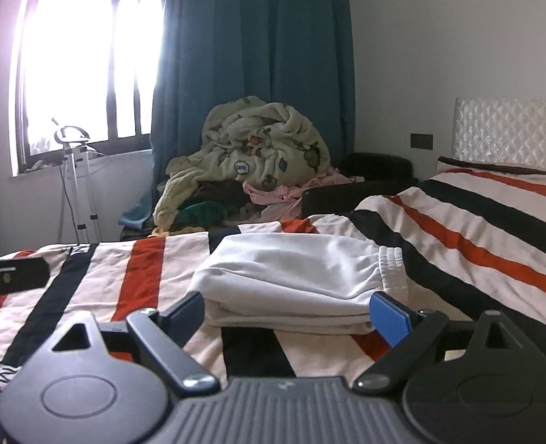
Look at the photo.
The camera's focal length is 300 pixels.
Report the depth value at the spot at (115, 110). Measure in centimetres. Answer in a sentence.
The spot at (115, 110) is at a depth of 187 centimetres.
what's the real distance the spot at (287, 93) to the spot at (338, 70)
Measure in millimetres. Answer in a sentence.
The straight-line distance between the spot at (287, 93) and the spot at (338, 70) is 461 millimetres.
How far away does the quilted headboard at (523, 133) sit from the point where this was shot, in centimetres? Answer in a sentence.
The distance between the lens and the quilted headboard at (523, 133) is 88 centimetres.
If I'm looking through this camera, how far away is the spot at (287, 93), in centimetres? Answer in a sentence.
Relative to the camera, the spot at (287, 93) sits at a depth of 205 centimetres.
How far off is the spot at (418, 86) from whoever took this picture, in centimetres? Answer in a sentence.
The spot at (418, 86) is at a depth of 153 centimetres.
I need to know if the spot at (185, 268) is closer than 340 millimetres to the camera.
No
